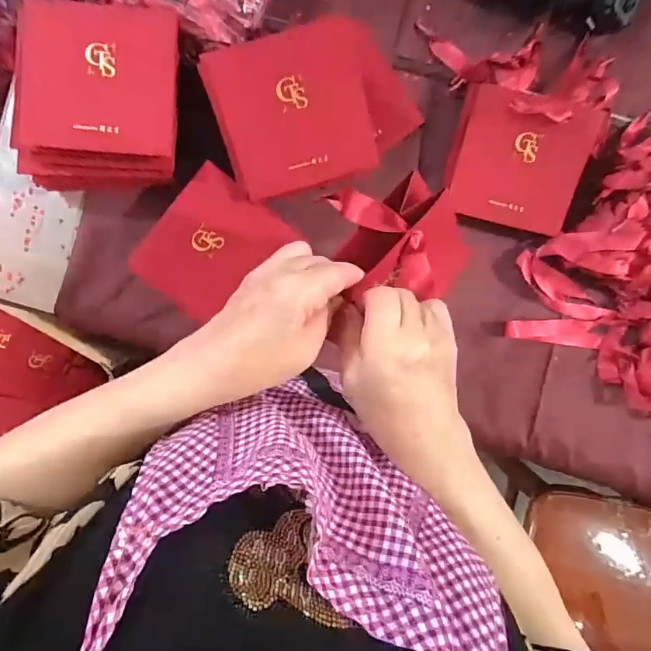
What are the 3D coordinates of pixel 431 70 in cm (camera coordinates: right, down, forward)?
(12.8, -30.8, 53.1)

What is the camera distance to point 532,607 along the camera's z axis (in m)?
0.30

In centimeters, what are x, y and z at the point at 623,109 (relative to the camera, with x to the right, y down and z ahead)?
(37.7, -27.4, 55.8)

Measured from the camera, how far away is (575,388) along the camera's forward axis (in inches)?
22.40

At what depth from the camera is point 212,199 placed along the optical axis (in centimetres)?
47.3

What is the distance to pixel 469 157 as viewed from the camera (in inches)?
19.99

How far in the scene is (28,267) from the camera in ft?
1.69

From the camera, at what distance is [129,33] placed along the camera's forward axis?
431mm

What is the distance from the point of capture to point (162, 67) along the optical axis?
42.5cm

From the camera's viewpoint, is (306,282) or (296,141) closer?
(306,282)

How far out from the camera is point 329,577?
8.19 inches

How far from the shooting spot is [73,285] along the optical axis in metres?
0.52

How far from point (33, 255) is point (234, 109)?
29.4 centimetres

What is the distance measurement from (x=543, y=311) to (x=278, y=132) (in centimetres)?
38.1

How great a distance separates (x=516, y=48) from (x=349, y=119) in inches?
10.47

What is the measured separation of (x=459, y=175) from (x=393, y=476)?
372 millimetres

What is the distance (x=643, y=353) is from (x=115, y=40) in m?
0.68

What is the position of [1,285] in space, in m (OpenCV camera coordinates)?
(-0.377, -0.047, 0.513)

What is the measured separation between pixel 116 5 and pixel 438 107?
1.185 feet

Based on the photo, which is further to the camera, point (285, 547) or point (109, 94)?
point (109, 94)

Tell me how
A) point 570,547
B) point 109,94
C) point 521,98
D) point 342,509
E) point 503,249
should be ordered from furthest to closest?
point 570,547, point 503,249, point 521,98, point 109,94, point 342,509

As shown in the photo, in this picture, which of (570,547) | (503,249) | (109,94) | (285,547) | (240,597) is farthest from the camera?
(570,547)

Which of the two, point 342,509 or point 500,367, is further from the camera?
point 500,367
